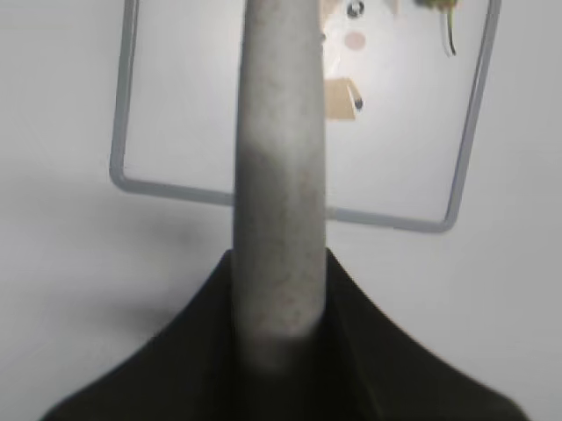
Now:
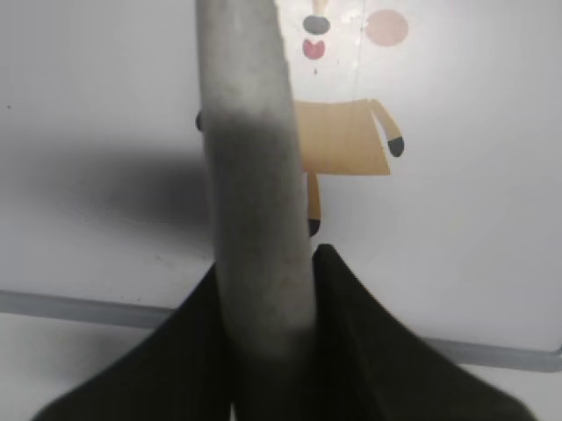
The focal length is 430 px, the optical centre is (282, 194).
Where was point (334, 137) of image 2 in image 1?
[326, 97]
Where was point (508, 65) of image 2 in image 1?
[416, 63]
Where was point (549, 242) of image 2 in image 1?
[437, 160]
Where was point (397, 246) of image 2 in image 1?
[358, 160]
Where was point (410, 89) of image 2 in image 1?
[366, 73]
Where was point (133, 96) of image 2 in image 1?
[219, 69]
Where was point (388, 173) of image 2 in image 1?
[354, 118]
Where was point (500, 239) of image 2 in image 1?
[412, 157]
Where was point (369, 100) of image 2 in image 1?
[345, 78]
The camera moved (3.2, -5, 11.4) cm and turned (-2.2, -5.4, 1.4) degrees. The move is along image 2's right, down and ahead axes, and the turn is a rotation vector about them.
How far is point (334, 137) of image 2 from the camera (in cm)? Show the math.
In image 1: (326, 97)
Lens distortion: small
Without the rotation = (326, 97) rotated by (2.2, 5.4, -1.4) degrees = (365, 76)
Parallax in y = 76 - 137 = -61 px
Pixels from centre = 76 - 194 = -118 px
Depth = (focal length * move down - pixels from centre * move ahead) / parallax = (430 * (-5) - (-118) * 11.4) / (-61) = (-2150 - (-1345.2)) / (-61) = -804.8 / (-61) = 13.2 cm
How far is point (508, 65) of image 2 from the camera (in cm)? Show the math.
In image 1: (416, 63)
Lens distortion: small
Without the rotation = (416, 63) rotated by (2.2, 5.4, -1.4) degrees = (460, 36)
Parallax in x = 460 - 508 = -48 px
Pixels from centre = 460 - 282 = 178 px
Depth = (focal length * move right - pixels from centre * move ahead) / parallax = (430 * 3.2 - 178 * 11.4) / (-48) = (1376 - 2029.2) / (-48) = -653.2 / (-48) = 13.6 cm
